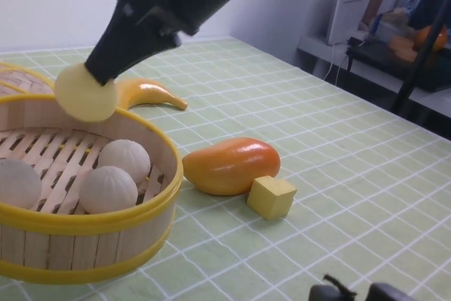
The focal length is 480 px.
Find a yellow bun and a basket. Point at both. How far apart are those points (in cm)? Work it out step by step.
Yellow bun: pixel (87, 100), depth ≈ 42.1 cm
Basket: pixel (53, 244), depth ≈ 37.1 cm
Gap in the image plane ≈ 12.2 cm
Depth gap = 42.1 − 37.1 = 5.0 cm
Distance = √(gap in the image plane² + depth gap²) = √(12.2² + 5.0²) = 13.2 cm
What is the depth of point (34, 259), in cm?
37.8
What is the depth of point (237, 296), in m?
0.42
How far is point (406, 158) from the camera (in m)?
0.74
